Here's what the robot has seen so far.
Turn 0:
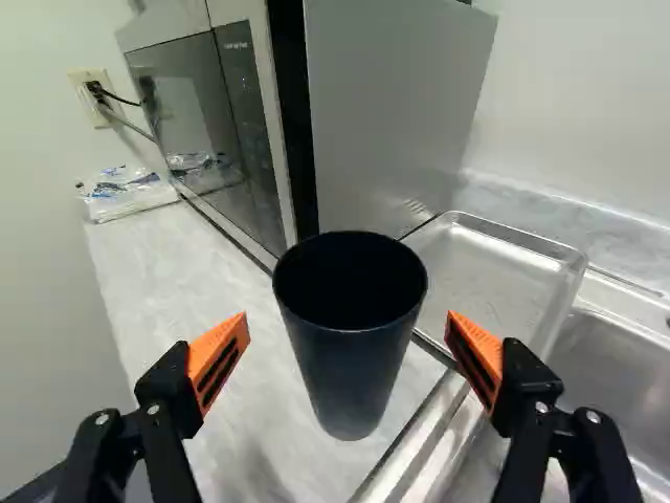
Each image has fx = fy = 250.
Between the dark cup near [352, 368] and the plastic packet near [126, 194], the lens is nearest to the dark cup.
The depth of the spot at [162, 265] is 42.9 cm.
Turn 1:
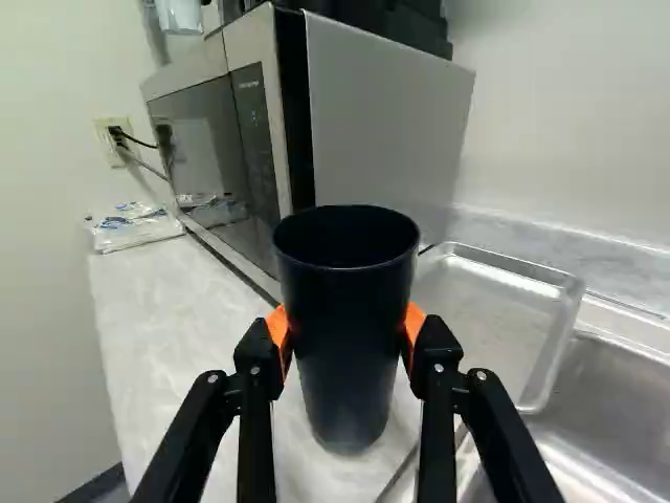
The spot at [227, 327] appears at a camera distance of 34.9 cm.
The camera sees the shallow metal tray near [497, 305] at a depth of 37.7 cm.
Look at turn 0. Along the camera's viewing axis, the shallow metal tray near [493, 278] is 38.5 cm out.
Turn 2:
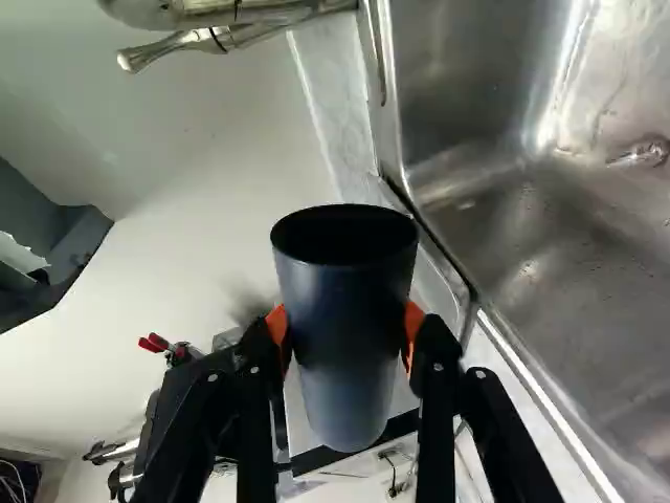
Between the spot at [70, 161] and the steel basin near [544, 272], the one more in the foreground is the steel basin near [544, 272].
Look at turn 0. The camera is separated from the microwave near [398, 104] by 27.1 cm.
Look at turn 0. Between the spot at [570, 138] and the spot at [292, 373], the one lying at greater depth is the spot at [570, 138].
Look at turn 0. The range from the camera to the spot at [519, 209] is 45.5 cm.
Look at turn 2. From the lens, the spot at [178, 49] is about 27.0 cm away.
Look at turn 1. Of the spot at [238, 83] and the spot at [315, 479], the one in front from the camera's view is the spot at [315, 479].
